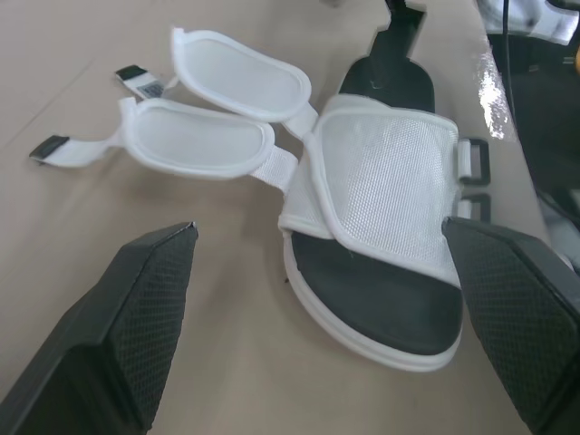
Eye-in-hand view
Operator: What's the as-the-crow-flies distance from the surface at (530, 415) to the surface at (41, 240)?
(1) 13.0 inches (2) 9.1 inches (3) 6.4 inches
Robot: (2)
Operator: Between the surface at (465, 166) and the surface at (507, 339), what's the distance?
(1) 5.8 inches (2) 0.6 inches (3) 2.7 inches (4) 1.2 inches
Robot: (1)
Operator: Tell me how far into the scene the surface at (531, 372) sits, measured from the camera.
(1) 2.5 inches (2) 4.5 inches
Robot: (1)
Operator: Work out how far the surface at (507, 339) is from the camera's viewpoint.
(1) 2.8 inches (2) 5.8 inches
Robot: (1)
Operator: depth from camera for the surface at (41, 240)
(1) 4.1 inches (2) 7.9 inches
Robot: (2)
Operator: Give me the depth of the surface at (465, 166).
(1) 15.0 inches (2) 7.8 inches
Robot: (2)
